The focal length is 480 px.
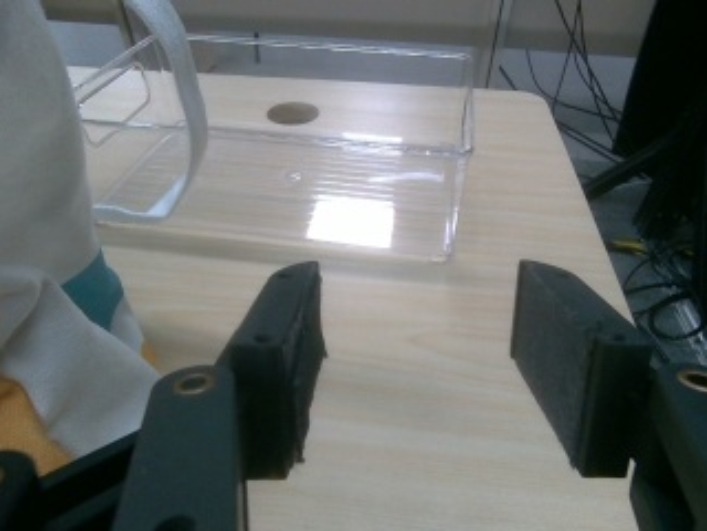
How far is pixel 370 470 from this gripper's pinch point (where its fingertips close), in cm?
13.0

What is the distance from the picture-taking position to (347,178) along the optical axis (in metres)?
0.380

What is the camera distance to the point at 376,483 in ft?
0.679

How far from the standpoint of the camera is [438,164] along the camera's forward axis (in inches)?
15.47

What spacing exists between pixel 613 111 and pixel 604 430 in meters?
1.976

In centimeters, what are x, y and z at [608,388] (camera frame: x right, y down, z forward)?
(3.8, 1.8, 7.0)

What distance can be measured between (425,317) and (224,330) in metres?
0.113

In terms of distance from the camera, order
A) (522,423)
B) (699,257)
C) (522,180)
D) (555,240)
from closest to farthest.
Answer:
(522,423)
(555,240)
(522,180)
(699,257)

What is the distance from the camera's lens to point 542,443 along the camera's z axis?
21.7cm

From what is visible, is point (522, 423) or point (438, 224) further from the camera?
point (438, 224)

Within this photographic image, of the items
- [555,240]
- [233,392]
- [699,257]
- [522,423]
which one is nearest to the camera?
[233,392]

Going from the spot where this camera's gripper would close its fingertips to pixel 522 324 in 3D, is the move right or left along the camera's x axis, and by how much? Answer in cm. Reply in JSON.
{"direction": "right", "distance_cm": 2.1}

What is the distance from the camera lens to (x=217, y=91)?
49.9cm

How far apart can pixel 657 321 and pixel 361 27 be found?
3.854ft

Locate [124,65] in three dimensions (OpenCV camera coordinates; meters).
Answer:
(-0.170, -0.149, 0.364)

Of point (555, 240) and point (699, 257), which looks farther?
point (699, 257)

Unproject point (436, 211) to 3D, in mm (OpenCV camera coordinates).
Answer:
(60, -39, 343)

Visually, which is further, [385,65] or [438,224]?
[385,65]

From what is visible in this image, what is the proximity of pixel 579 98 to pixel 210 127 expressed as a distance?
1.805 m

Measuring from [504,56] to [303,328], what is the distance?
1.998 meters

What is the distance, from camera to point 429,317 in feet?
0.899

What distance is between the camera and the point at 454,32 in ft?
4.770

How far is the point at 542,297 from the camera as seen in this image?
0.087 m

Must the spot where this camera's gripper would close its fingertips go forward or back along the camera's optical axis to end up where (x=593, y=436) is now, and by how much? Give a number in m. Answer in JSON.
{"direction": "back", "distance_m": 0.039}

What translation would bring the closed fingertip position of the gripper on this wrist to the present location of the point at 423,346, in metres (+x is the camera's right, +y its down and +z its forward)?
(0.024, 0.037, 0.148)

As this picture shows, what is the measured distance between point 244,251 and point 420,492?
0.616 feet

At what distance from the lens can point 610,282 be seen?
0.961ft
